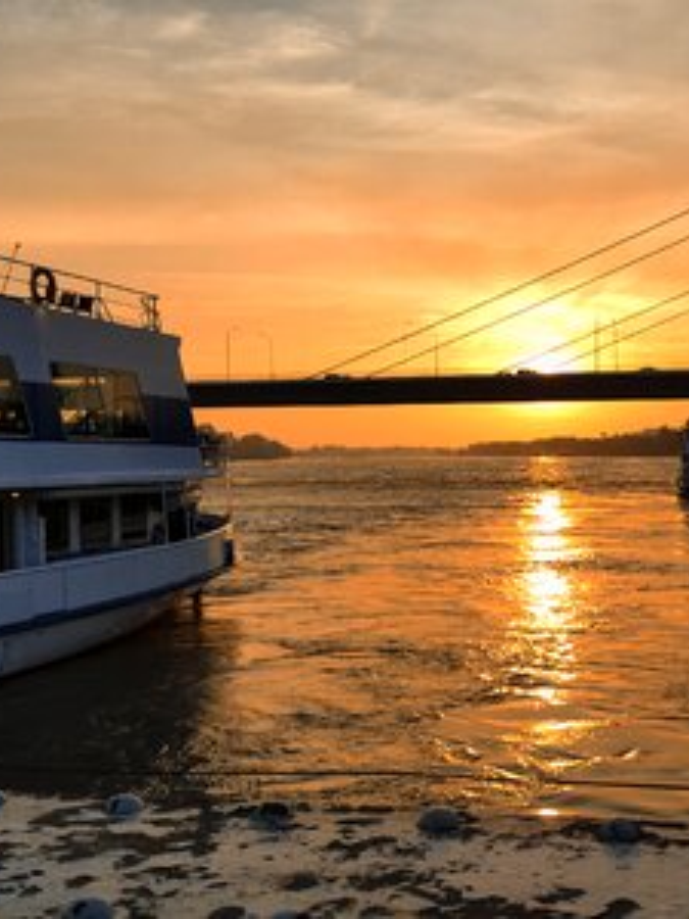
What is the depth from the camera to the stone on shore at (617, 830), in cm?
571.3
